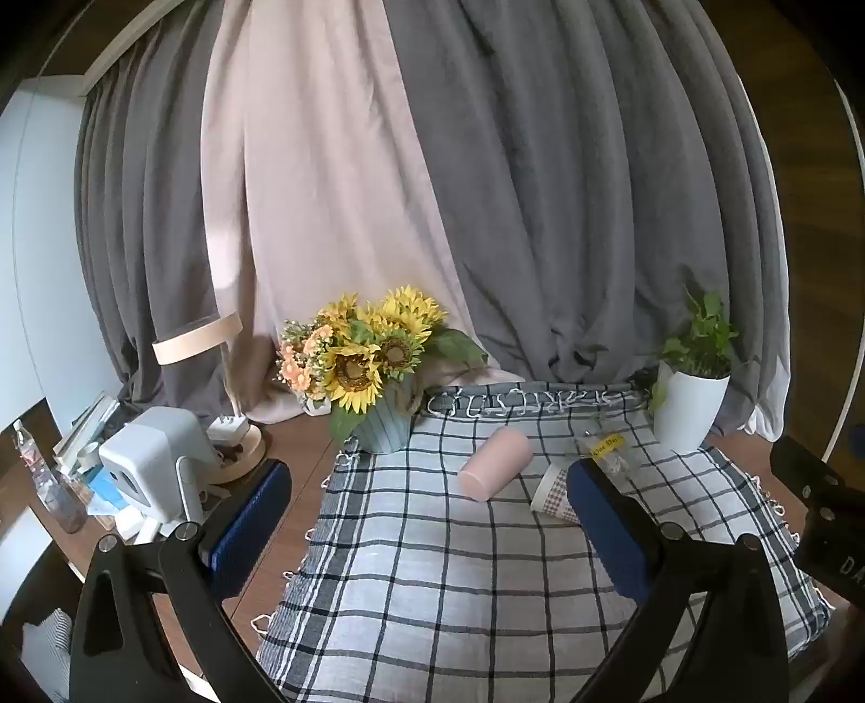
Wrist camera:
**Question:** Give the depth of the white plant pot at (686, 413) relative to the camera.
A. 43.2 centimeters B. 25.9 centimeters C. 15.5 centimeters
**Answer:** A. 43.2 centimeters

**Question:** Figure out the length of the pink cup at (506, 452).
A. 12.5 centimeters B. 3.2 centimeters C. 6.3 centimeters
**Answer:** A. 12.5 centimeters

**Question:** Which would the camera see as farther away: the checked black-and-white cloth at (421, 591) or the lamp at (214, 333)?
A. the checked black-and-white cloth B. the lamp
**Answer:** B. the lamp

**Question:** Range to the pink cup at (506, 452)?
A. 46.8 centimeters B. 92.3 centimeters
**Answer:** A. 46.8 centimeters

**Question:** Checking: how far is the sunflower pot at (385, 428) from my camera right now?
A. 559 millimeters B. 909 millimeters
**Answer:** A. 559 millimeters

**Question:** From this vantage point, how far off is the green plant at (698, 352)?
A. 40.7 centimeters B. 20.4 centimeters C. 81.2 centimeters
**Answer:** A. 40.7 centimeters

